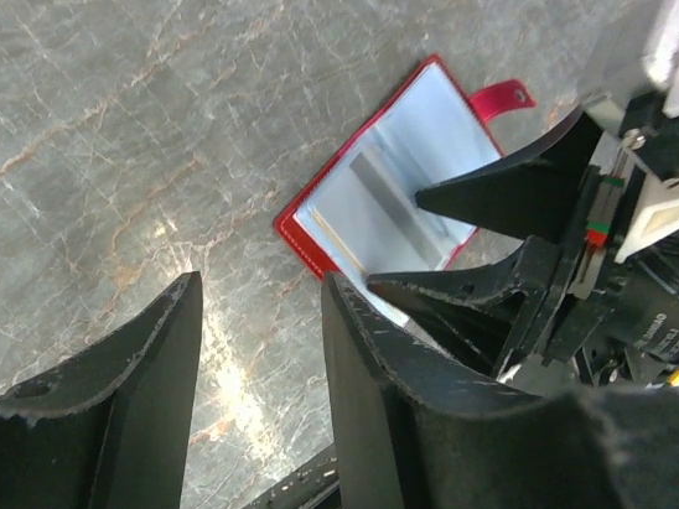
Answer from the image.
Prompt: Is the black housing seen at x=658, y=323 on the left or right of the gripper as seen in the photo?
Response: Right

Prompt: How far into the scene is the black housing seen at x=658, y=323, counting from the camera? In m, please.
Response: 0.202 meters

